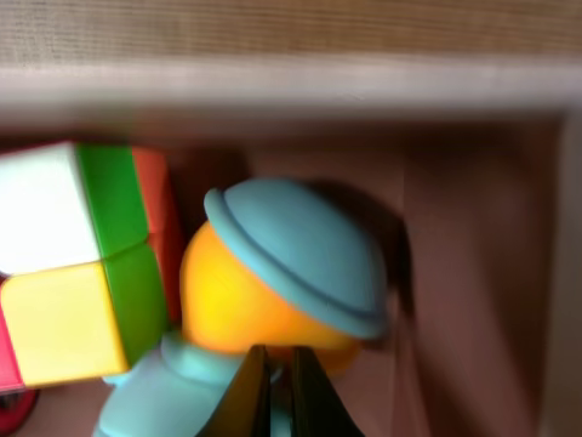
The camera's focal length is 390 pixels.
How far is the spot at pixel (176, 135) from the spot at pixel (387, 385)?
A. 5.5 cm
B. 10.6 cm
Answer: B
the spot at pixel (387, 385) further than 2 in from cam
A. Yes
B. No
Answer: A
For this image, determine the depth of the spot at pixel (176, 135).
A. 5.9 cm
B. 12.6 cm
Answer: B
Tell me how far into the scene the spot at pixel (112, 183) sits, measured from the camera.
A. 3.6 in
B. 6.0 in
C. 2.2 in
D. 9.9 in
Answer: A
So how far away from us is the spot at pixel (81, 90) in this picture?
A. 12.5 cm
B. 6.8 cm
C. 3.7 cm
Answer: A
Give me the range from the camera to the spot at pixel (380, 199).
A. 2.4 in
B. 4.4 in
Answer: B
